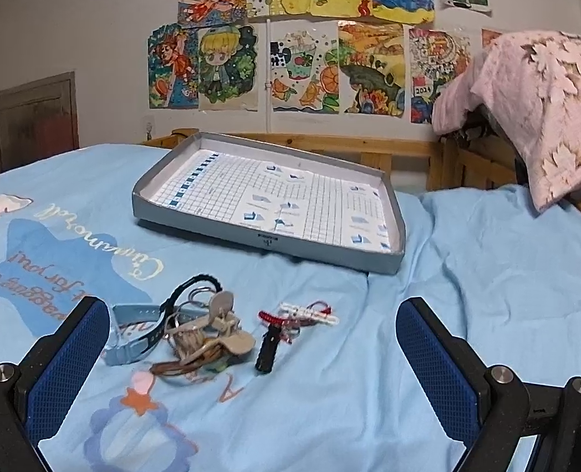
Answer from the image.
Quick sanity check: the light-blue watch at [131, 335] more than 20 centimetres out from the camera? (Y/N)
Y.
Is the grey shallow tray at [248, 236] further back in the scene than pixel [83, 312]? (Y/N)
Y.
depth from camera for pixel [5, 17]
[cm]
About 122.2 centimetres.
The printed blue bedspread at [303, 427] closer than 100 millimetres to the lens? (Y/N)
N.
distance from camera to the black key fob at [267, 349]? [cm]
About 26.4 centimetres.
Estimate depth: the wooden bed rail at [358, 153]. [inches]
About 48.3 inches.
